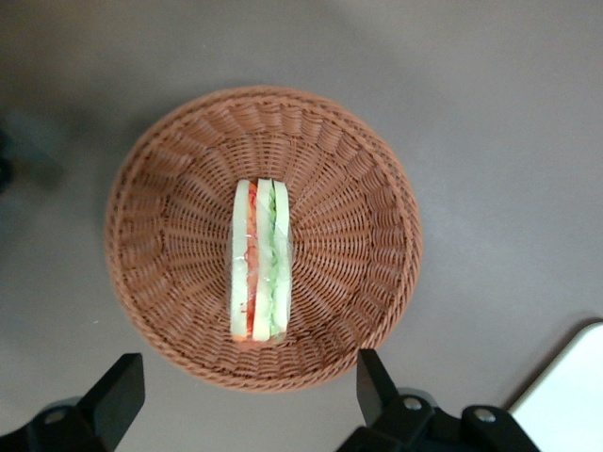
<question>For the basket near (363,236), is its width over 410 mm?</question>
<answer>Nope.</answer>
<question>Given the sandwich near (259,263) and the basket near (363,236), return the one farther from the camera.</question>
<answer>The basket.</answer>
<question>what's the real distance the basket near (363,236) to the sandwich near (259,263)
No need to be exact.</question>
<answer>0.13 m.</answer>
